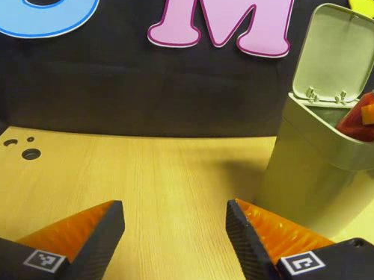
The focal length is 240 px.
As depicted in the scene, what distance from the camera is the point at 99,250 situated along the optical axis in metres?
0.102

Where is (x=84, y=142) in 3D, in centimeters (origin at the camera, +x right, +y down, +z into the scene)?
(-27.0, 1.7, 59.4)

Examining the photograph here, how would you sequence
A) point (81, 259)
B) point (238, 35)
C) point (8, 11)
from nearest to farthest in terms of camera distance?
1. point (81, 259)
2. point (8, 11)
3. point (238, 35)

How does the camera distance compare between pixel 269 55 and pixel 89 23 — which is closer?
pixel 89 23

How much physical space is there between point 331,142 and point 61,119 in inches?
23.55

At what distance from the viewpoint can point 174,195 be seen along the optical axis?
49.0 cm

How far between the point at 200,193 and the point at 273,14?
1.605 feet

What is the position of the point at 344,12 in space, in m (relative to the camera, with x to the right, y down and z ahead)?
(0.287, -0.237, 0.297)

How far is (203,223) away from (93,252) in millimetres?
365

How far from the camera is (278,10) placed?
0.453m

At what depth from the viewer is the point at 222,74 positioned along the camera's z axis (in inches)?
21.59

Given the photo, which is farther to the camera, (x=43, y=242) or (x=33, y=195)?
(x=33, y=195)

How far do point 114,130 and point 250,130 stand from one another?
38.0cm

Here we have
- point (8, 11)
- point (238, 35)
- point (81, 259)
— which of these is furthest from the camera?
point (238, 35)

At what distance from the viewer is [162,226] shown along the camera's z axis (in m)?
0.415

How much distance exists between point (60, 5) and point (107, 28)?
118 millimetres

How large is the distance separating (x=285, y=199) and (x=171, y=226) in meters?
0.206

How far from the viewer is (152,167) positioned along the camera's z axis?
1.835 feet

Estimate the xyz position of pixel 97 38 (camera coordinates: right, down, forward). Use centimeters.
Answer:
(-18.8, -23.5, 43.2)

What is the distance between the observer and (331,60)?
0.362m

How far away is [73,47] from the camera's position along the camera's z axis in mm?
433

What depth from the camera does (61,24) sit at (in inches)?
15.02

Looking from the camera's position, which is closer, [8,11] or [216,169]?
[8,11]
